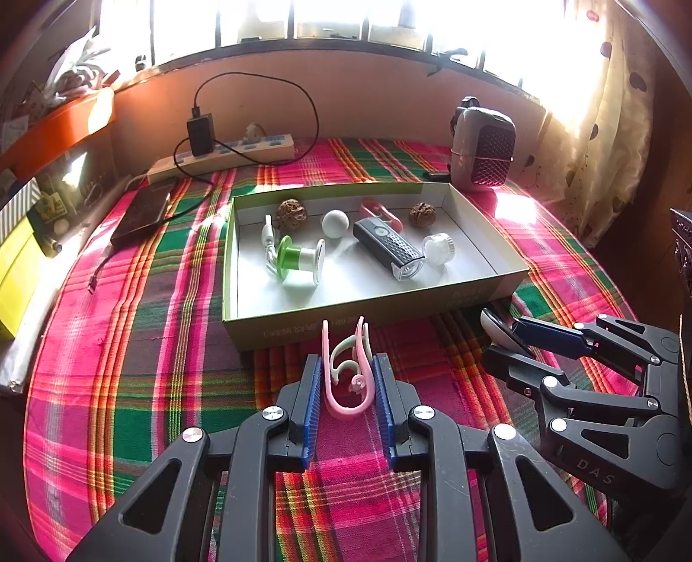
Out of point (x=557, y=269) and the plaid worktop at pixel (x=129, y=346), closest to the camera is the plaid worktop at pixel (x=129, y=346).
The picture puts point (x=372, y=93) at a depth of 0.422 meters.
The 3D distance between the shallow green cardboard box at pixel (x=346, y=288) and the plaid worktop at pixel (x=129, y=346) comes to 0.184 meters.
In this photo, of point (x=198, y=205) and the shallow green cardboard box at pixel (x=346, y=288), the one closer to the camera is the shallow green cardboard box at pixel (x=346, y=288).
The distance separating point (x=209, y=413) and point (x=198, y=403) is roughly 0.010 meters.
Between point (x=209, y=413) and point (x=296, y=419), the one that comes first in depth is point (x=296, y=419).
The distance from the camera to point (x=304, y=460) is 0.064 meters.
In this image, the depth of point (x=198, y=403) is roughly 0.139 meters.
